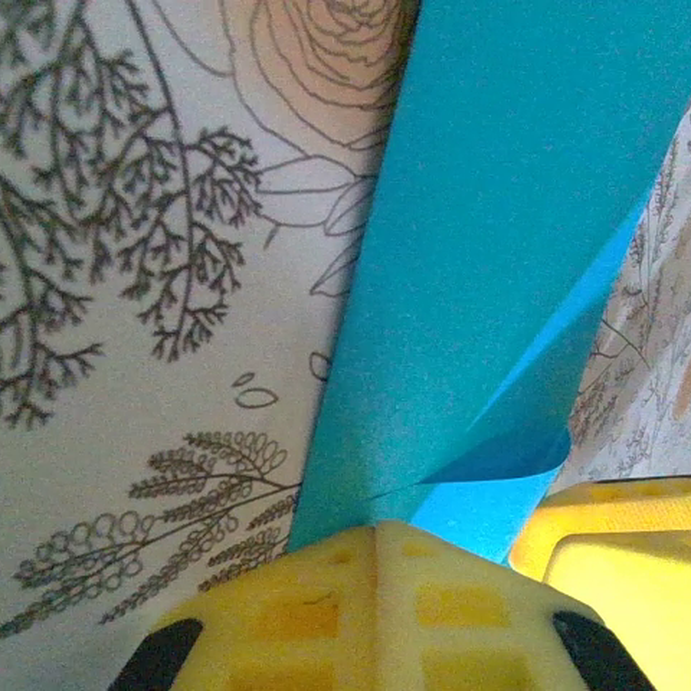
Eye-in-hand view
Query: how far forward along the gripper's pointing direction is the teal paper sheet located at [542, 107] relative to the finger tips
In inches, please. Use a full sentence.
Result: Moving straight along its axis, the tool tip reaches the level of the teal paper sheet located at [542, 107] after 1.1 in.
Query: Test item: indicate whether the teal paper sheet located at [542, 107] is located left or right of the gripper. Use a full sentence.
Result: To grasp the teal paper sheet located at [542, 107], the jaws have to slide right.
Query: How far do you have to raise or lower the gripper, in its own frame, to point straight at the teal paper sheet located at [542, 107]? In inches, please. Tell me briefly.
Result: Move the gripper 2.6 in up.
